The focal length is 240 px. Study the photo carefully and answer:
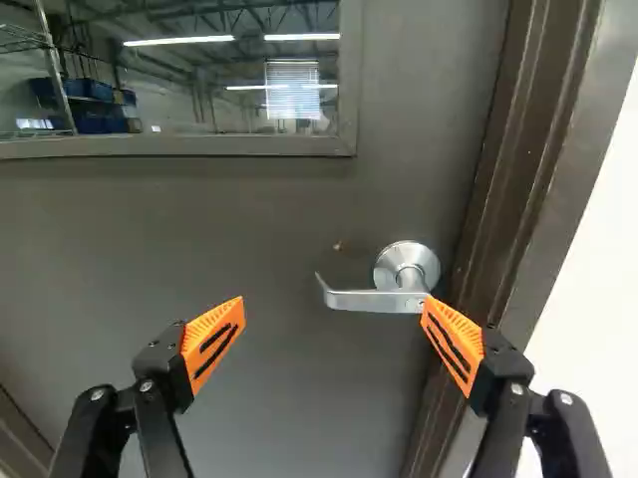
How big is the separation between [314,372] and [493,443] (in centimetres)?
35.3

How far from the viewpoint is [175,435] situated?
0.284 feet

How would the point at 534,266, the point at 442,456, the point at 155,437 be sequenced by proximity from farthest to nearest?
the point at 442,456 > the point at 534,266 > the point at 155,437

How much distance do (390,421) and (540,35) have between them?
1.772 feet

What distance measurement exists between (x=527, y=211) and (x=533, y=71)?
0.360 ft

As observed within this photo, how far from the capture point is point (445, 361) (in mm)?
150

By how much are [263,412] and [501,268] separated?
1.508 feet

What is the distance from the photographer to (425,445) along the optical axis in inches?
14.98

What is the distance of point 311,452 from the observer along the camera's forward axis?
47.7cm

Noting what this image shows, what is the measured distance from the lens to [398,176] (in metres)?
0.272

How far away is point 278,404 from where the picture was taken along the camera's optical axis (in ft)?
1.416

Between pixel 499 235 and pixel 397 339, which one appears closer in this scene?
pixel 499 235

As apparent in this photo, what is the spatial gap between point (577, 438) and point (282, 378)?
1.305 feet

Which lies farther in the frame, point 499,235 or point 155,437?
point 499,235

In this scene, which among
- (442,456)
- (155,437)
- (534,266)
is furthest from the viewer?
(442,456)

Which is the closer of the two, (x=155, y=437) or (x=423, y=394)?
(x=155, y=437)

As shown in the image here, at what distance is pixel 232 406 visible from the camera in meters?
0.442

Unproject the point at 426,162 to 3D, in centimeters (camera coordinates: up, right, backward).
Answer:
(9.4, 10.9, -26.4)

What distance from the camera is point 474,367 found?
0.119m

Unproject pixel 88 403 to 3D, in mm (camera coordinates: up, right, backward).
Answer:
(-64, -99, -95)

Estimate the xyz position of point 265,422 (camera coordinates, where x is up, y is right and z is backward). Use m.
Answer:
(-0.334, -0.118, -0.452)

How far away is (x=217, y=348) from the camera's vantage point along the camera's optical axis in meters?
0.151

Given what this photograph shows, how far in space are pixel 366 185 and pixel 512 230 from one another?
149mm
